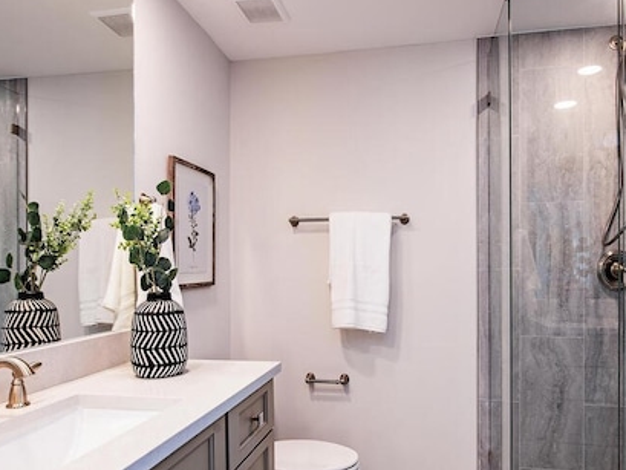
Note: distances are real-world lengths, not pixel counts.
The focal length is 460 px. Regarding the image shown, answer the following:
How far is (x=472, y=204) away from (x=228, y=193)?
126 centimetres

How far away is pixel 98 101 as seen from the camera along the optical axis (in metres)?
1.63

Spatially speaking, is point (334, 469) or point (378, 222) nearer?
point (334, 469)

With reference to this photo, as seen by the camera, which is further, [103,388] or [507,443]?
[507,443]

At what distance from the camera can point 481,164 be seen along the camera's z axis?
2.23m

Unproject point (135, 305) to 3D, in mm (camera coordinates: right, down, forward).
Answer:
(-631, 260, 1707)

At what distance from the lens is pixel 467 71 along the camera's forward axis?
2293 mm

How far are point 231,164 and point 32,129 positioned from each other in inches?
48.9

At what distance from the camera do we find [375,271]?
222cm

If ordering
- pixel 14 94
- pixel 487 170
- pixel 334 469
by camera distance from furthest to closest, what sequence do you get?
pixel 487 170 > pixel 334 469 > pixel 14 94

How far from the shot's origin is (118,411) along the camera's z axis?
1238 mm

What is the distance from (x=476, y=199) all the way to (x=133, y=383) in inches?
66.4

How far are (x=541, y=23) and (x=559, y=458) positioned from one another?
1.81 m

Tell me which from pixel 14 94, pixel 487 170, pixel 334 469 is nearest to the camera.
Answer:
pixel 14 94

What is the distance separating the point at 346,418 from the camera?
230 centimetres

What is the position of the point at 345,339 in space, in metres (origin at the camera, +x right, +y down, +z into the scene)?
(0.17, 0.54, 2.34)

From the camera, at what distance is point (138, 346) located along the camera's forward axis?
1.44 m

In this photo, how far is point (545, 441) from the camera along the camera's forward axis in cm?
187

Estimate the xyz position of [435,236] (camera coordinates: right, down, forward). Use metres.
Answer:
(0.61, 0.01, 2.27)

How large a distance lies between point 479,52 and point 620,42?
647mm

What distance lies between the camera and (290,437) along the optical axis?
7.82 feet

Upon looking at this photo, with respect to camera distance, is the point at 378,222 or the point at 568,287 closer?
the point at 568,287

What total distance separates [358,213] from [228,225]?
722 millimetres
